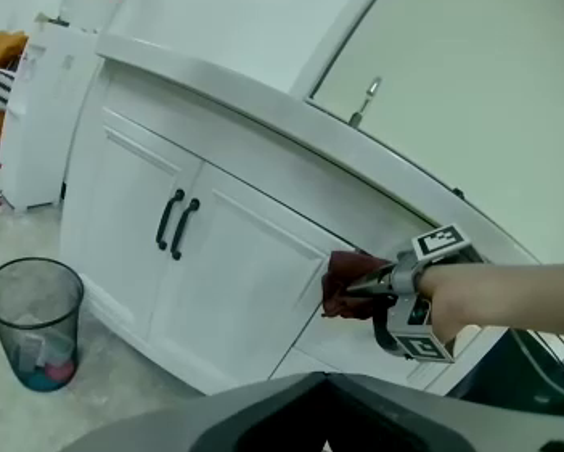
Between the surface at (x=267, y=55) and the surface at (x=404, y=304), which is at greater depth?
surface at (x=267, y=55)
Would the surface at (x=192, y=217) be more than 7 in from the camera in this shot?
Yes.
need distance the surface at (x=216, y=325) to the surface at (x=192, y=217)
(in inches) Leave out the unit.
8.5
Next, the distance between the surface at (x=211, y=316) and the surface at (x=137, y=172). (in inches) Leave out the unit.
12.3
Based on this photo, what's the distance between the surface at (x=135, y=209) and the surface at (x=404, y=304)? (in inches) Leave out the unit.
19.7
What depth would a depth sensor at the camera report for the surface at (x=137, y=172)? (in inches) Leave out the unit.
17.7
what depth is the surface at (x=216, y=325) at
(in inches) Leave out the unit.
18.1
